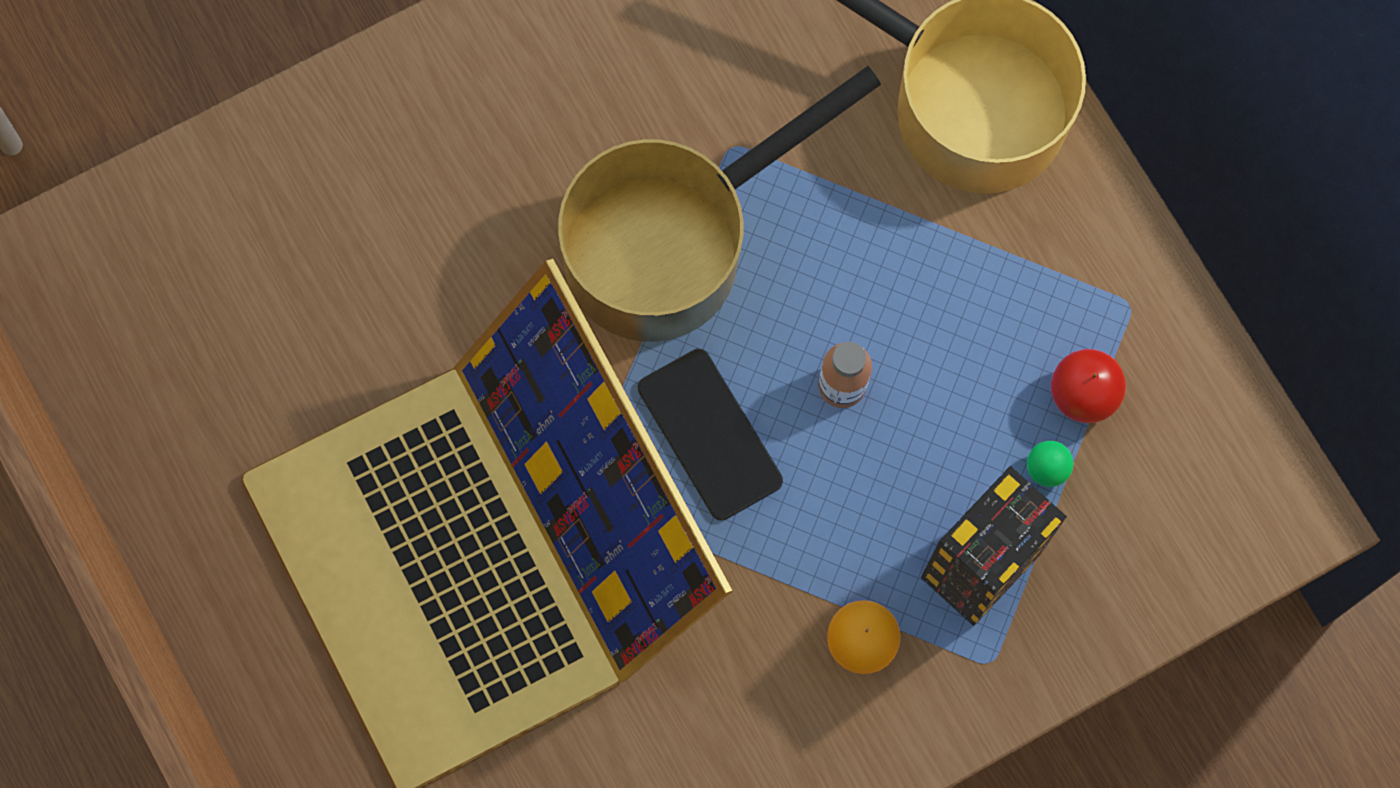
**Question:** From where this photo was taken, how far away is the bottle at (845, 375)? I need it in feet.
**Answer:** That's 8.2 ft.

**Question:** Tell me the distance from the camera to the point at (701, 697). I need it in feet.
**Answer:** The camera is 8.3 ft from the point at (701, 697).

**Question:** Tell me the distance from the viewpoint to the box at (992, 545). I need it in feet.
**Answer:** 7.9 ft from the camera.

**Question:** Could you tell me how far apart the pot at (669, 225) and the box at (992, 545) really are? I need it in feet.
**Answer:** It's about 1.5 ft.

